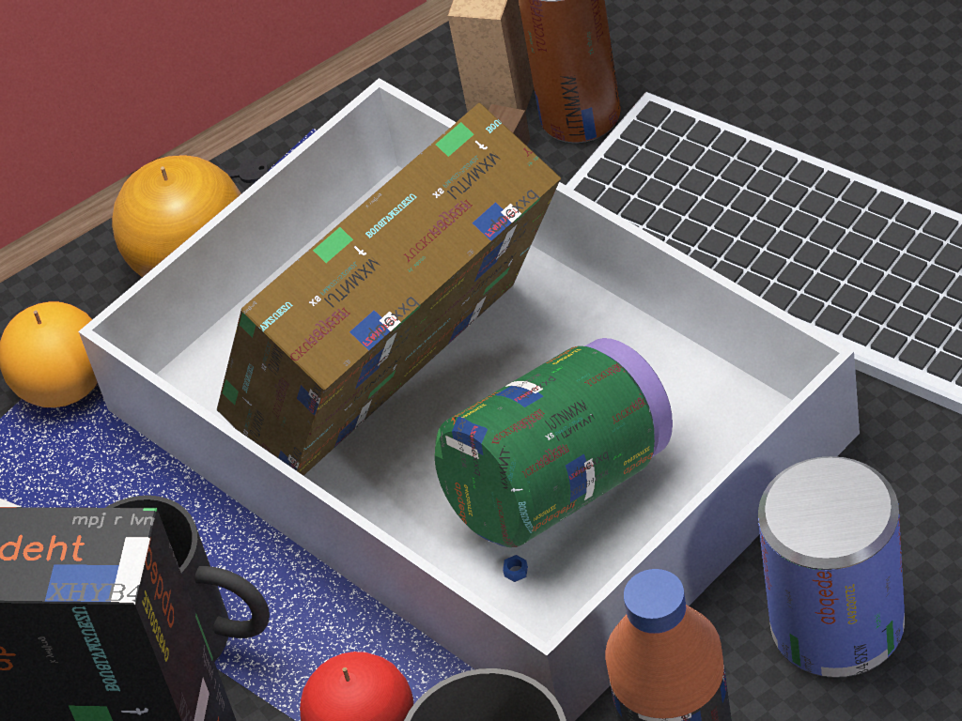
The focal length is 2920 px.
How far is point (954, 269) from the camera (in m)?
1.753
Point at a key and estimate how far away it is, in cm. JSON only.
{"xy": [249, 170], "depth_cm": 190.9}
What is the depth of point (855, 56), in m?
1.903
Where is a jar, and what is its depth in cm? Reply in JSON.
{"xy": [552, 441], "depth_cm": 161.5}
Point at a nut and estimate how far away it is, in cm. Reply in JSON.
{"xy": [512, 563], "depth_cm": 167.1}
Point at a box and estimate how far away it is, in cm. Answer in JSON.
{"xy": [491, 53], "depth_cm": 185.5}
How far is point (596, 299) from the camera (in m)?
1.794
